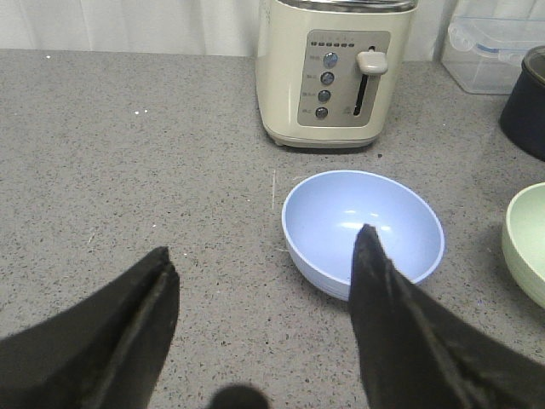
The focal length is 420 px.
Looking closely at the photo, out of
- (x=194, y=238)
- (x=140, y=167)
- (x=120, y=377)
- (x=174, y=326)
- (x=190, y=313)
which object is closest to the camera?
(x=120, y=377)

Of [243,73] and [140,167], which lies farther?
[243,73]

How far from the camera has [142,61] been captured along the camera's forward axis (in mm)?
668

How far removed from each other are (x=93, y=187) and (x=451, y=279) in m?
0.37

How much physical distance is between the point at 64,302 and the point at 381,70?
1.135 ft

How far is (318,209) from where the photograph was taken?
1.319 feet

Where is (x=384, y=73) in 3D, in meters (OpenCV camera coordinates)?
(0.108, -0.108, 0.406)

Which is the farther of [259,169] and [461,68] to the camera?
[461,68]

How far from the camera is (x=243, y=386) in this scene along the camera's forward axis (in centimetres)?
29.9

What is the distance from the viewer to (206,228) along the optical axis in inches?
16.10

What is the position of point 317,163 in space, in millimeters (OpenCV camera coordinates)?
(53, -27, 498)

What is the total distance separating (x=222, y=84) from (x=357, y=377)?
45.5cm

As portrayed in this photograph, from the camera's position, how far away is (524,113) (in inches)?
20.74

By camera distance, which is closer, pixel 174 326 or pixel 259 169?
pixel 174 326

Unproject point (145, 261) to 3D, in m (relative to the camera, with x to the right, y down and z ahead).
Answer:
(-0.031, 0.018, 0.101)

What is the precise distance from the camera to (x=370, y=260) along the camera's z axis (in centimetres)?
10.7

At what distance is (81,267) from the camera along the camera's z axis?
36.8 cm

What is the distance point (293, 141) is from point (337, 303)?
8.08 inches

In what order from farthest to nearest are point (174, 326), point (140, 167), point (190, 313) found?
point (140, 167) → point (190, 313) → point (174, 326)

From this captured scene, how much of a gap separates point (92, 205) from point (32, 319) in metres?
0.13

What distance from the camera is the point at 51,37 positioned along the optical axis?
0.67 meters

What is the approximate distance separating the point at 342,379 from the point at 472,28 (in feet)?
1.87

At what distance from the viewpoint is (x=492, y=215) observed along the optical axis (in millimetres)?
447
